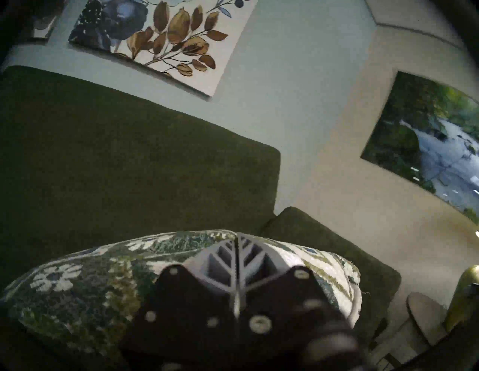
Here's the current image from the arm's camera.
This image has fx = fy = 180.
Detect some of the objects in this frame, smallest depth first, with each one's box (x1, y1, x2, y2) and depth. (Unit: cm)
1. dark green sofa: [0, 66, 400, 370], 33.3 cm
2. floral canvas painting: [69, 0, 257, 96], 64.7 cm

